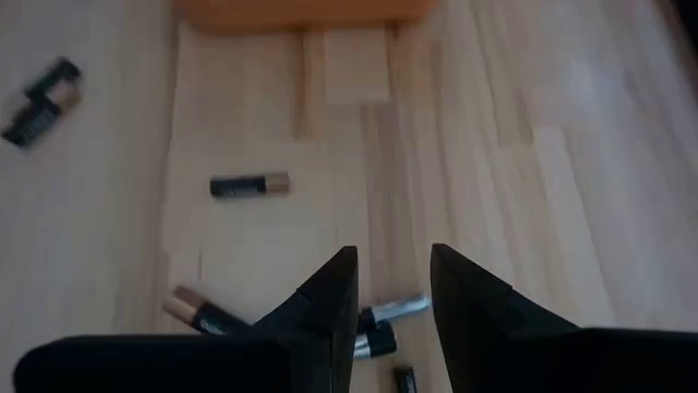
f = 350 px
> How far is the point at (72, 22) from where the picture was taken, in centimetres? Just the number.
22.1
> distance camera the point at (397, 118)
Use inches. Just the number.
9.0
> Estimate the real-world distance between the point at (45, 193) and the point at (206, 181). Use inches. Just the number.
3.3
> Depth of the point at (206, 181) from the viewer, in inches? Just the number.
7.9
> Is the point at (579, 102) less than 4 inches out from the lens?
No.
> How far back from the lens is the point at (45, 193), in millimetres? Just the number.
188
